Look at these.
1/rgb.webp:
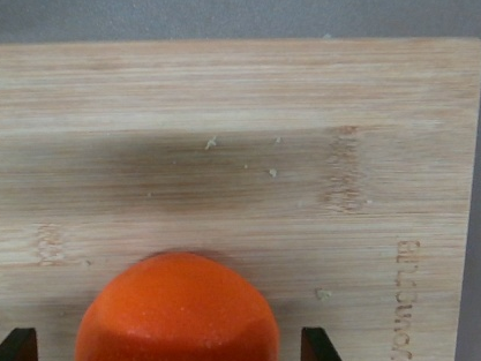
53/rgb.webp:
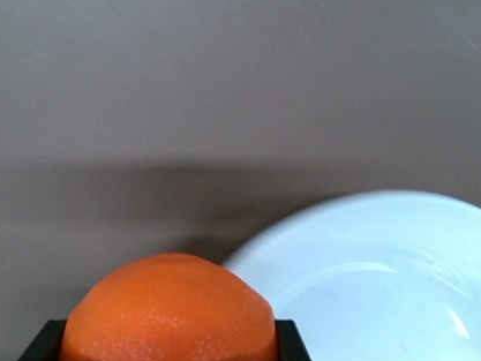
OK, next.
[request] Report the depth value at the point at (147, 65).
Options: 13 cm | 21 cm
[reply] 21 cm
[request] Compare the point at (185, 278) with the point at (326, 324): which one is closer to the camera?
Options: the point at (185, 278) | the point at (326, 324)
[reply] the point at (185, 278)
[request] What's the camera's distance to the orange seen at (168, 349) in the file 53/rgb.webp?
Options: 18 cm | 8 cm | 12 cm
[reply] 12 cm
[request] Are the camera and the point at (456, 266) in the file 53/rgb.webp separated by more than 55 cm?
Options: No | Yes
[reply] No
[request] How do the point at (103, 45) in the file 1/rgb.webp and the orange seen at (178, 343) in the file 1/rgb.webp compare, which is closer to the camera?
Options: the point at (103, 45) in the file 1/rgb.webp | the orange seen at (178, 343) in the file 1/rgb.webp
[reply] the orange seen at (178, 343) in the file 1/rgb.webp
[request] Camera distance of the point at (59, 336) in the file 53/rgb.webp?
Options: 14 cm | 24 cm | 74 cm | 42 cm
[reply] 14 cm
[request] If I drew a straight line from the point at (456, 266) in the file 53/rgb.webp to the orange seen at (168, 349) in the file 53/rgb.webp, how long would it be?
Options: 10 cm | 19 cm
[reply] 19 cm
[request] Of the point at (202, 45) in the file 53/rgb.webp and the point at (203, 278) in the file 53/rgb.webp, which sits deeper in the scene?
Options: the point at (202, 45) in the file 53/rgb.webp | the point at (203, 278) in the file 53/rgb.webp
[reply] the point at (202, 45) in the file 53/rgb.webp
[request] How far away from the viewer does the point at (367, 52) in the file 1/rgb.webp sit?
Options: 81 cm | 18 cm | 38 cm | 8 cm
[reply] 18 cm
